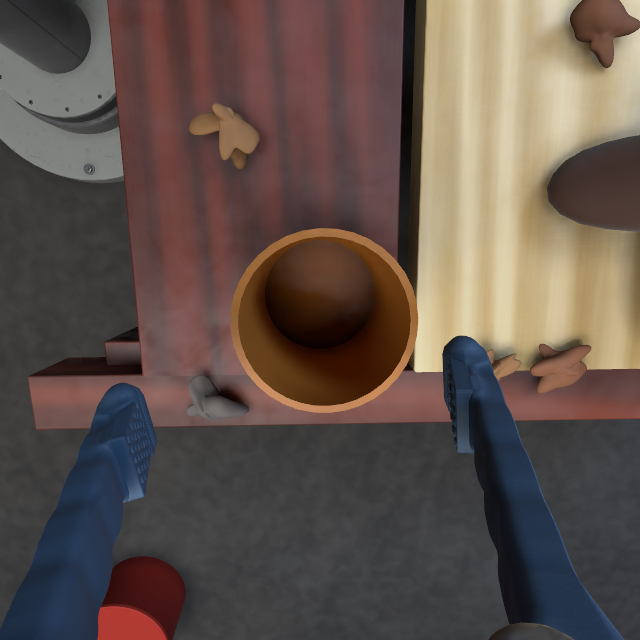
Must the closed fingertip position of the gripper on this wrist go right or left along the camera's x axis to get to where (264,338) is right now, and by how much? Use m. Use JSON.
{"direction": "left", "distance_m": 0.028}

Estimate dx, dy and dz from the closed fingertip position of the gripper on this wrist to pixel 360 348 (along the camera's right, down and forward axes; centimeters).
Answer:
(4.0, -1.0, 12.2)

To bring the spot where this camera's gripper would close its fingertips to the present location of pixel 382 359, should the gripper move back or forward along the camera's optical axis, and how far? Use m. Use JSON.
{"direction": "forward", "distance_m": 0.068}

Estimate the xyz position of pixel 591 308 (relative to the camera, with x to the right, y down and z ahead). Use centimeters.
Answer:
(23.3, -1.0, 34.4)

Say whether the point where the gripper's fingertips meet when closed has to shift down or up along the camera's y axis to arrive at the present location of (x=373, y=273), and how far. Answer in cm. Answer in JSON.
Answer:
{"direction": "up", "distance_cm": 6.6}

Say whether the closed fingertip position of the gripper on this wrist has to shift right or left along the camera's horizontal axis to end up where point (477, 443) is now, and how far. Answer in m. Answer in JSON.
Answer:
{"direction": "right", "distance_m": 0.056}

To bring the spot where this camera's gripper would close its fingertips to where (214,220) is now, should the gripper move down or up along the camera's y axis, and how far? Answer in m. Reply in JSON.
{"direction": "up", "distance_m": 0.111}

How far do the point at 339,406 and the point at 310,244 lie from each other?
15.0cm

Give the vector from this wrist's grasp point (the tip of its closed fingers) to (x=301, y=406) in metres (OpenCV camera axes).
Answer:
(0.000, 0.016, 0.043)

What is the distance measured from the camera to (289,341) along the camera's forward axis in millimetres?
330

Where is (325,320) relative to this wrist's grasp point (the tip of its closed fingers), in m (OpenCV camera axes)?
(0.015, -0.031, 0.158)

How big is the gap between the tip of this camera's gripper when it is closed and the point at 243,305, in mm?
68

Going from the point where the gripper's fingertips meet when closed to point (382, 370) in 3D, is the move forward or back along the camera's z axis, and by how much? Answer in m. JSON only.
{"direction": "forward", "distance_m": 0.056}

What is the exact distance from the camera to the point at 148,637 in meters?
1.034

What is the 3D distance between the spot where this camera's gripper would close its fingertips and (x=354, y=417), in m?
0.196

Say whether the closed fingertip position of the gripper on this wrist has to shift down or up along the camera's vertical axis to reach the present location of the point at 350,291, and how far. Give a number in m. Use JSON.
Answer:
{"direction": "up", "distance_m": 0.054}

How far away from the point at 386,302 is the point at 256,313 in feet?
0.294

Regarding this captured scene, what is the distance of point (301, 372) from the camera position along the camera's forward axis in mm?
268

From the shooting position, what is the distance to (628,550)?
122.4cm

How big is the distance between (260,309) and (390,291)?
9.8 cm
